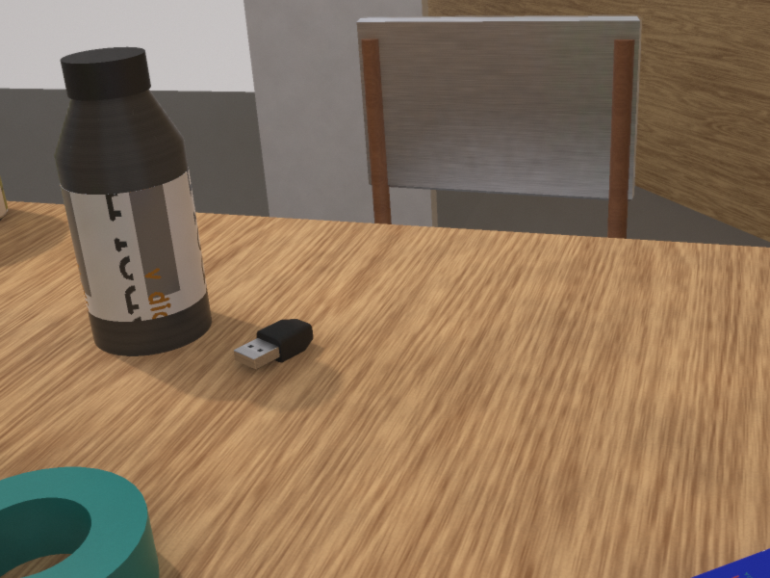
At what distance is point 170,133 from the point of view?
0.352 m

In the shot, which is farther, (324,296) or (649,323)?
(324,296)

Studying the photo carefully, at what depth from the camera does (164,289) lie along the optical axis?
361mm

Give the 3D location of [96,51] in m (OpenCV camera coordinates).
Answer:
(-0.107, -0.088, 0.352)

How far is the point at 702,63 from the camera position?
9.220 ft

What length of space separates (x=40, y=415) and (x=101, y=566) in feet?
0.388

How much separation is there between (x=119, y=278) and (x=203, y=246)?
0.118 m

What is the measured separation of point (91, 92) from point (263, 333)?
0.105 metres

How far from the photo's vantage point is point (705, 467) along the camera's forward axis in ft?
0.920

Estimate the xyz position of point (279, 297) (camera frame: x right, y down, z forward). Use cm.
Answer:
(-4.5, 0.4, 41.0)

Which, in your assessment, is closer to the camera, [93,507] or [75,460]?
[93,507]

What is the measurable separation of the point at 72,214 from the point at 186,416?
8.9 cm

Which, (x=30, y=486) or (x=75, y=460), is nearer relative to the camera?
(x=30, y=486)

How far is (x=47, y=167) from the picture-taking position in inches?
154.10

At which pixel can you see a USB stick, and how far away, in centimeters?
(275, 343), 35.3 centimeters

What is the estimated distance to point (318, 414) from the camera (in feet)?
1.054

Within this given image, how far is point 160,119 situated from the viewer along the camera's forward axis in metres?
0.349

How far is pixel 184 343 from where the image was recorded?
373mm
